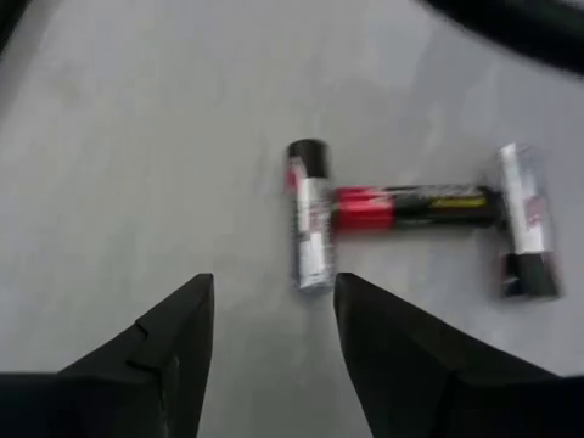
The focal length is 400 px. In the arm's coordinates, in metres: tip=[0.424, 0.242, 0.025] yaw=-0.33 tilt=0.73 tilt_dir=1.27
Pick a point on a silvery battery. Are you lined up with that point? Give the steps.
Silvery battery: pixel (309, 187)
Spot straight below the gripper: (269, 301)
Error right in the image ≈ 0.013 m
Error up in the image ≈ 0.031 m
Image right, in the arm's axes = (cos(yaw), sin(yaw)) = (cos(-0.33), sin(-0.33)) = (0.946, -0.324)
Image up, in the arm's axes = (-sin(yaw), cos(yaw)) = (0.324, 0.946)
Move = error right × image right + error up × image up = 0.013 × (0.946, -0.324) + 0.031 × (0.324, 0.946) = (0.022, 0.025) m
New position = tip + move = (0.424, 0.242) + (0.022, 0.025) = (0.446, 0.267) m
Distance to move = √(0.022² + 0.025²) = 0.033 m
Lined up (within 0.02 m)? 0.033 ≥ 0.02, so no
